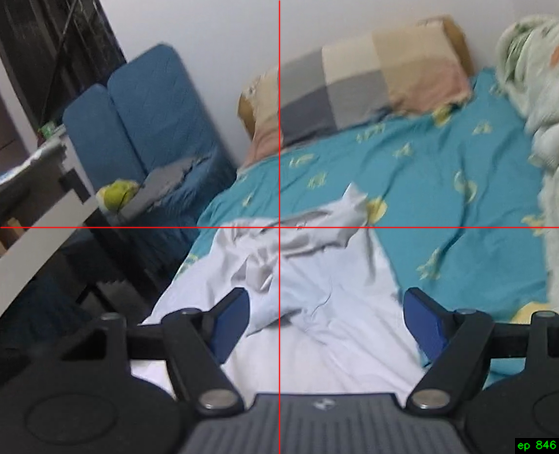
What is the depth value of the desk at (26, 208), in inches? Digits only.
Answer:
31.0
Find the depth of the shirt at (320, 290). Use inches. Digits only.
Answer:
18.1
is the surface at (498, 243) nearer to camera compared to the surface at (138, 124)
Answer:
Yes.
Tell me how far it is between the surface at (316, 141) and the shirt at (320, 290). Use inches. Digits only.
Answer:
24.7
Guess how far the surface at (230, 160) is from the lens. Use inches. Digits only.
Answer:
61.9
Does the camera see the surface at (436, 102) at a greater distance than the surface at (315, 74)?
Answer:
No.
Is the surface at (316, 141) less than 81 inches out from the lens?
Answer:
Yes.
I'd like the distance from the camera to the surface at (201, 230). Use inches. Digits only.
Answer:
38.9
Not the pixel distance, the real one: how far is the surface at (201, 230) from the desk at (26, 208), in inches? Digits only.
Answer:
19.7
